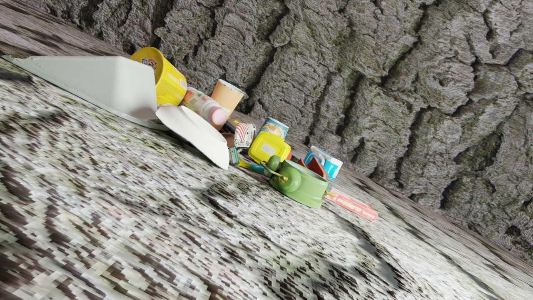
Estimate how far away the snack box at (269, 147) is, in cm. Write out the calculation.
Edge pixels: (249, 149), (291, 149)
Actual size ≈ 10.3 cm
Apparent size = 291 − 249 = 42 px
Focal length ≈ 380 px
Depth = focal length × actual size ÷ apparent size = 380 × 10.3 ÷ 42 = 93.2 cm
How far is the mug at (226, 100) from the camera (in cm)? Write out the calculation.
Edge pixels: (236, 87), (211, 124)
Actual size ≈ 12.1 cm
Apparent size = √((236 − 211)² + (124 − 87)²) = 45 px
Depth = focal length × actual size ÷ apparent size = 380 × 12.1 ÷ 45 = 102.2 cm
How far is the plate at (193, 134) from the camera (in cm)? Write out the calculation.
Edge pixels: (159, 108), (229, 162)
Actual size ≈ 16.7 cm
Apparent size = √((229 − 159)² + (162 − 108)²) = 88 px
Depth = focal length × actual size ÷ apparent size = 380 × 16.7 ÷ 88 = 72.1 cm
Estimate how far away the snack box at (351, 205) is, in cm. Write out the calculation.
Edge pixels: (325, 195), (375, 220)
Actual size ≈ 14.1 cm
Apparent size = √((375 − 325)² + (220 − 195)²) = 56 px
Depth = focal length × actual size ÷ apparent size = 380 × 14.1 ÷ 56 = 95.7 cm
